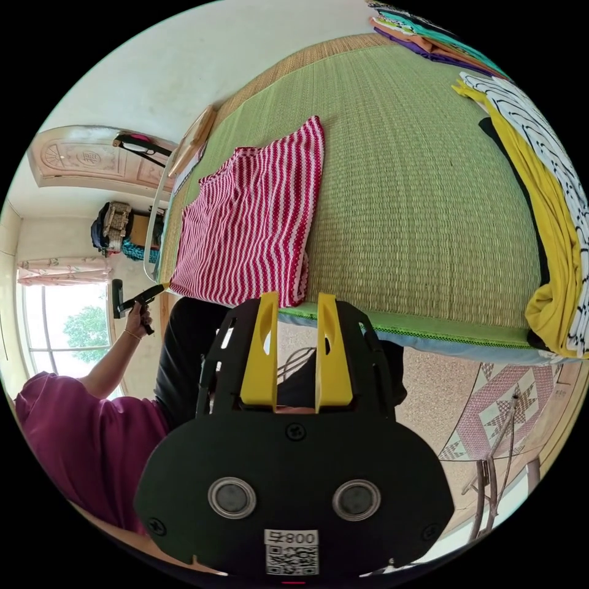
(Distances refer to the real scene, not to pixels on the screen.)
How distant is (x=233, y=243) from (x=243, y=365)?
31.1 cm

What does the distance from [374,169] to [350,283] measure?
16.2cm

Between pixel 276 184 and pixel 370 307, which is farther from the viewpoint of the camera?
pixel 276 184

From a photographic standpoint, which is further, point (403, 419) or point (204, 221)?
point (403, 419)

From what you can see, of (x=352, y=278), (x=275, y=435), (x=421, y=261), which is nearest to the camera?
(x=275, y=435)

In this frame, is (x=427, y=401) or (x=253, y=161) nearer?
(x=253, y=161)

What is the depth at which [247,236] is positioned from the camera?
30.3cm

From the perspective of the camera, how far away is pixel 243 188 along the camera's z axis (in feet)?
1.10

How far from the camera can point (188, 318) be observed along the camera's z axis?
1.686 feet

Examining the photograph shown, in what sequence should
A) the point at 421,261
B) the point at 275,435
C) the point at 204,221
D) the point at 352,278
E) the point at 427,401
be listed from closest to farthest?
the point at 275,435 → the point at 421,261 → the point at 352,278 → the point at 204,221 → the point at 427,401

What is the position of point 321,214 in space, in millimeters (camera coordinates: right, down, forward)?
(36, -124, 234)

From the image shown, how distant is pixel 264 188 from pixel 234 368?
32.8 cm

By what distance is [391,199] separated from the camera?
0.562 ft

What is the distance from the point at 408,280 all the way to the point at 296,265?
0.14 metres

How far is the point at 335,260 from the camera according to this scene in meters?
0.22

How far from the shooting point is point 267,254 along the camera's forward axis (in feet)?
0.87

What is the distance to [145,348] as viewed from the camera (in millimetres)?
2308

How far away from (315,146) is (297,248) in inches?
7.53

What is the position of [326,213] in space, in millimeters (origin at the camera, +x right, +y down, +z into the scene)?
(43, -124, 230)

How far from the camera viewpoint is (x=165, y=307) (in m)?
2.48

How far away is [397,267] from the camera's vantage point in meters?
0.18

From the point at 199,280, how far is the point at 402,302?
40.3cm

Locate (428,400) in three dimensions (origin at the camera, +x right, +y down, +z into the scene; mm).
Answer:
(627, 481, 586)
